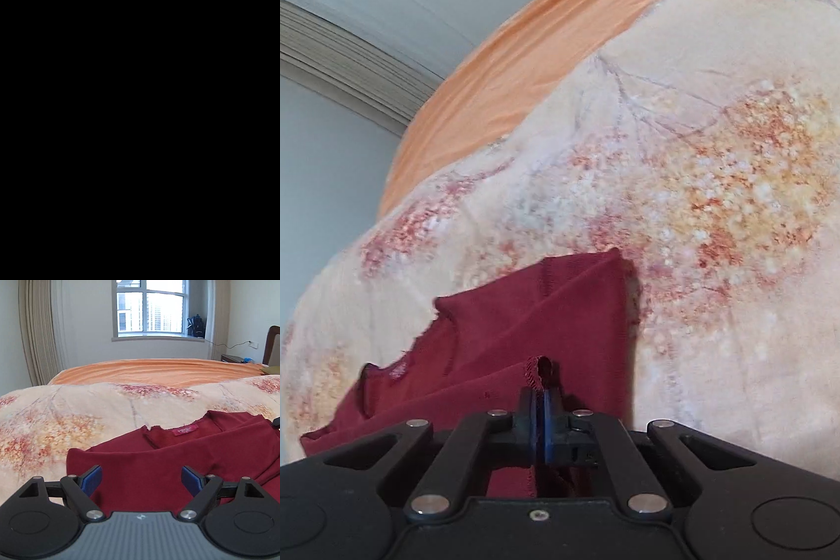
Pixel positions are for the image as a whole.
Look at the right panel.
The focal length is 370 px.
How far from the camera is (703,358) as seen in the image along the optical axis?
0.159 m

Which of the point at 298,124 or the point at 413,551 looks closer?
the point at 413,551

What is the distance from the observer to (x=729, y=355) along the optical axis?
153 millimetres

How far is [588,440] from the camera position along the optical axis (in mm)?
88

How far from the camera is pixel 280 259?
1.409 metres

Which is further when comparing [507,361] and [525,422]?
[507,361]

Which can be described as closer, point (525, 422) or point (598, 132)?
point (525, 422)

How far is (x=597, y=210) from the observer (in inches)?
9.13

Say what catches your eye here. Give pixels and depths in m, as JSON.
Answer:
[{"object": "red garment", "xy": [525, 323], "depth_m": 0.212}]

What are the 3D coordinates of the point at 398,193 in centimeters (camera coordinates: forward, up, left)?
(92.9, 24.5, 43.7)

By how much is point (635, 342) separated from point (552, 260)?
0.073 metres

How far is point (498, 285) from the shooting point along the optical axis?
9.90 inches

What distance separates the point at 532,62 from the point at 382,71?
1824 mm

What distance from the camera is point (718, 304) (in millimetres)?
167

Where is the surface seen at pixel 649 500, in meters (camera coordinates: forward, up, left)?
(0.055, -0.038, -0.016)

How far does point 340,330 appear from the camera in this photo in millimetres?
452

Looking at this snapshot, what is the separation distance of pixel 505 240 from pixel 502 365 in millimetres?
108

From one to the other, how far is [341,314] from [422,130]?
75.2cm
